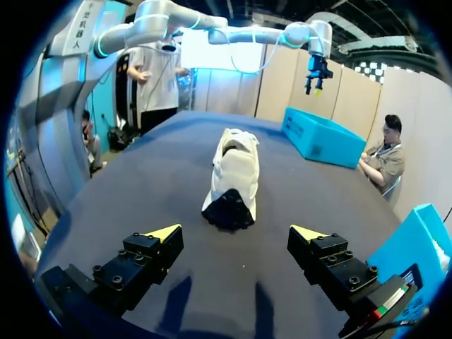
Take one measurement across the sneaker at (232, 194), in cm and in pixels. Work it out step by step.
True size ~ 17.6 cm
Edge pixels: (224, 229), (247, 132)
Size in pixels = sqrt((247 - 224)**2 + (229 - 132)**2) = 100 px
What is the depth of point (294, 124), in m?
0.610
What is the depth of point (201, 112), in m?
0.939
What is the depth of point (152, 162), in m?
0.356
